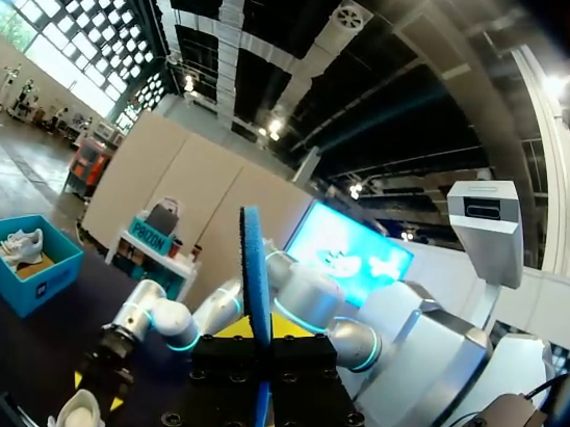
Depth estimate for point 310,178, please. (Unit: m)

7.66

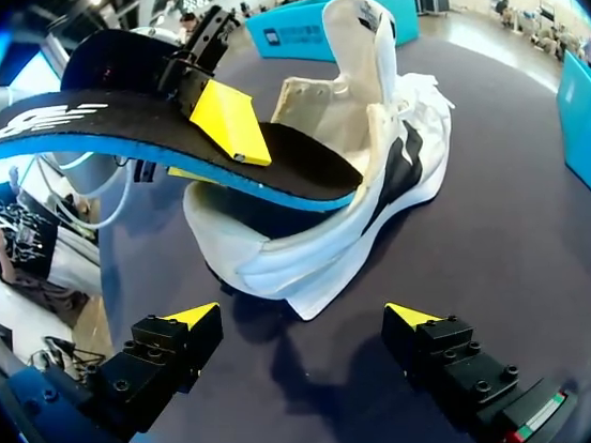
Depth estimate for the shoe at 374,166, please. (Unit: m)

0.11

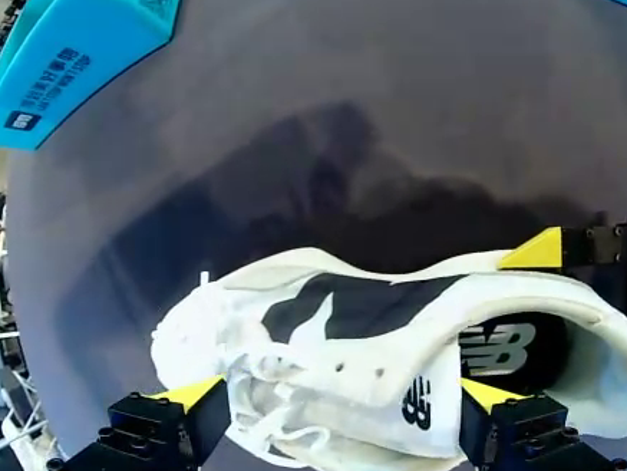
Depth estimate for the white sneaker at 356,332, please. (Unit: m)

0.11

